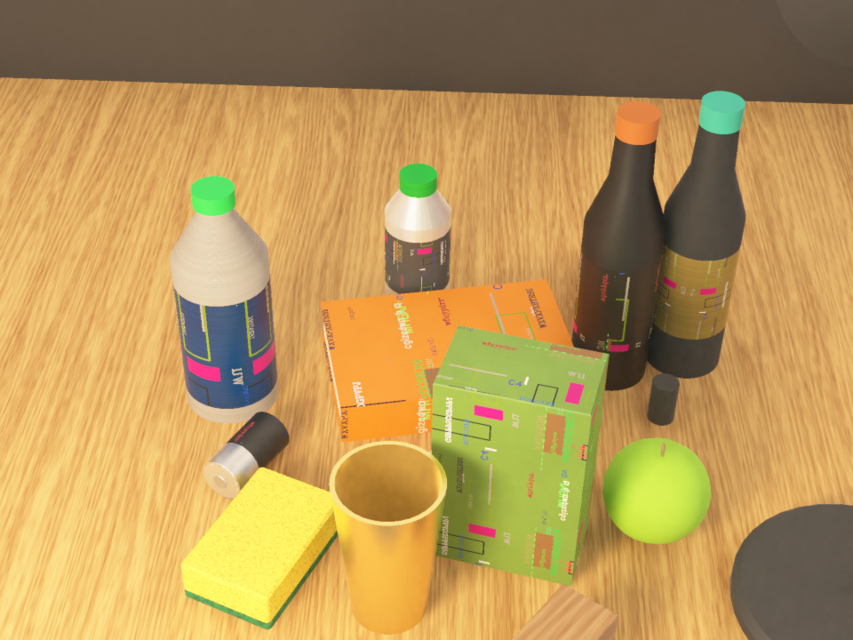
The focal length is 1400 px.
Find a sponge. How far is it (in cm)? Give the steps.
Pixel: (261, 548)
Edges: (216, 609), (307, 483)
Span in pixels = sqrt((307 - 216)**2 + (609 - 483)**2) = 155 px
Physical span ~ 10.5 cm
Depth = focal length * physical span / span in pixels = 1400 * 10.5 / 155 = 94.8 cm
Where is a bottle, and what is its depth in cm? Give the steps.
Pixel: (417, 234)
Edges: (418, 164), (418, 292)
Span in pixels = 292 - 164 = 128 px
Physical span ~ 10.6 cm
Depth = focal length * physical span / span in pixels = 1400 * 10.6 / 128 = 115.9 cm
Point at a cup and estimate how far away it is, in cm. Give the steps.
Pixel: (388, 549)
Edges: (338, 537), (437, 537)
Span in pixels = 437 - 338 = 99 px
Physical span ~ 6.0 cm
Depth = focal length * physical span / span in pixels = 1400 * 6.0 / 99 = 84.8 cm
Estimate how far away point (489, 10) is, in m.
1.383
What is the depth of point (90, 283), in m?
1.186
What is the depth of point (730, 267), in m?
1.042
